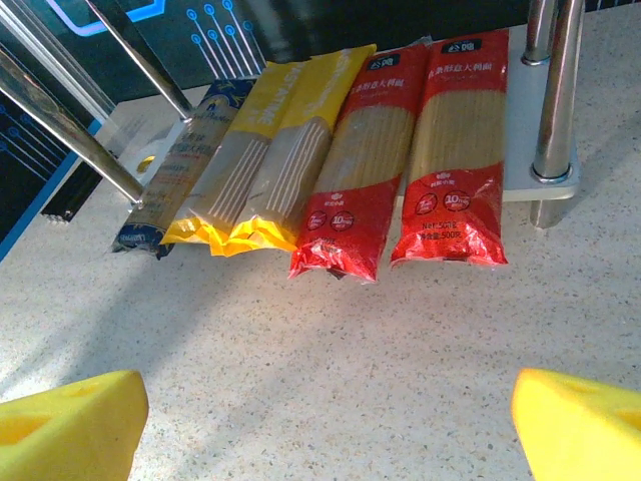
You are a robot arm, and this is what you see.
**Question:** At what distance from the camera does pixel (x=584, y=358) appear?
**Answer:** about 0.296 m

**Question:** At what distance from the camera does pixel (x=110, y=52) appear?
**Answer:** about 0.759 m

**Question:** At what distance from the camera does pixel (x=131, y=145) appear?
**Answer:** about 0.728 m

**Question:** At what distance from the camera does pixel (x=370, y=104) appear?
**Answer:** about 0.399 m

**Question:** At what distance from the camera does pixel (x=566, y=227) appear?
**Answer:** about 0.358 m

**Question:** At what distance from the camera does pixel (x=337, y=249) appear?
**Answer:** about 0.318 m

